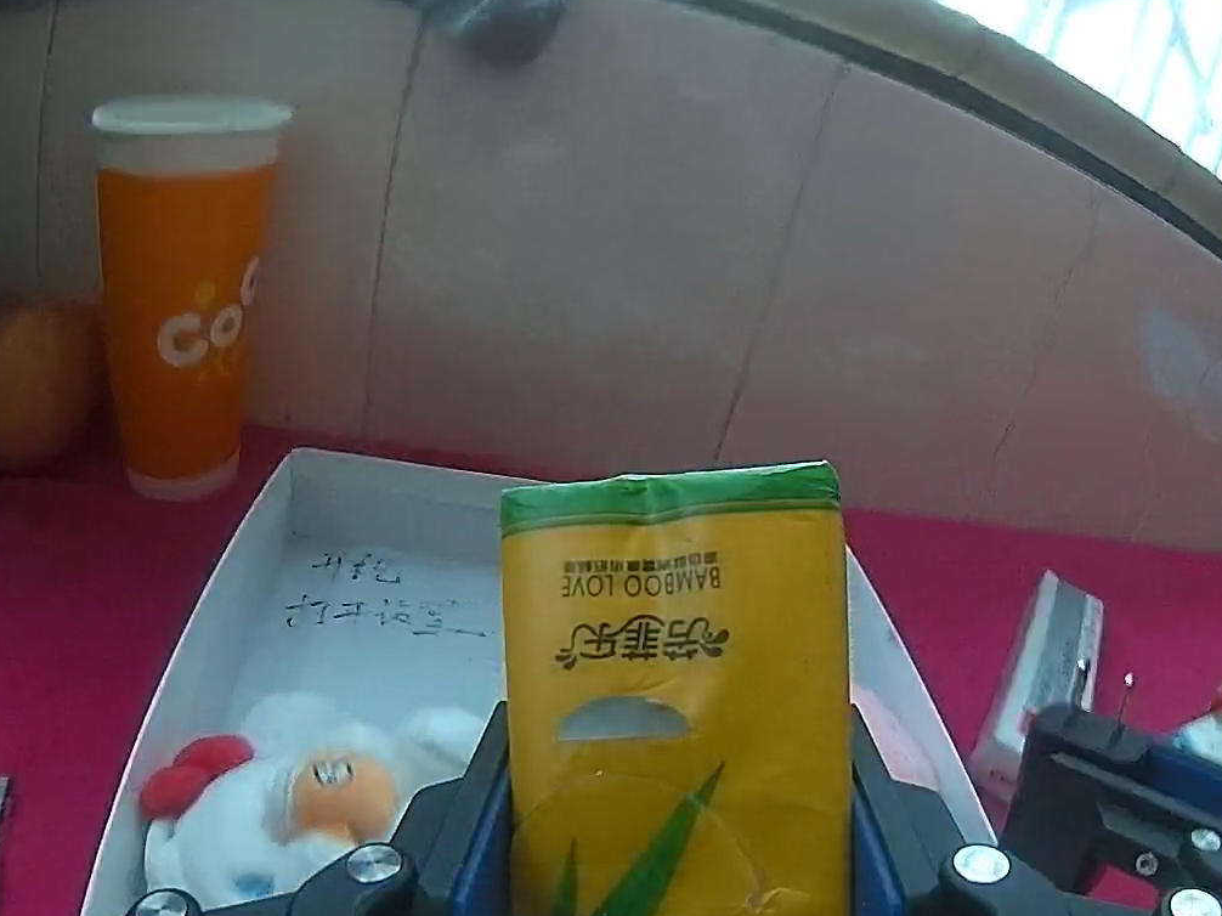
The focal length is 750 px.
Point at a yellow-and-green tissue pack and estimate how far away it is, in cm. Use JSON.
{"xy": [675, 677], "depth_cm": 9.7}
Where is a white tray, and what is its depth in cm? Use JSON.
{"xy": [202, 665], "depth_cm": 19.2}
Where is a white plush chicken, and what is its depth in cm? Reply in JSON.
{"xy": [287, 786], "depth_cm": 14.6}
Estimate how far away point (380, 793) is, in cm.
15.1
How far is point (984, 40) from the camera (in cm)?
33.2
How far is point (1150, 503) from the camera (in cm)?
53.6
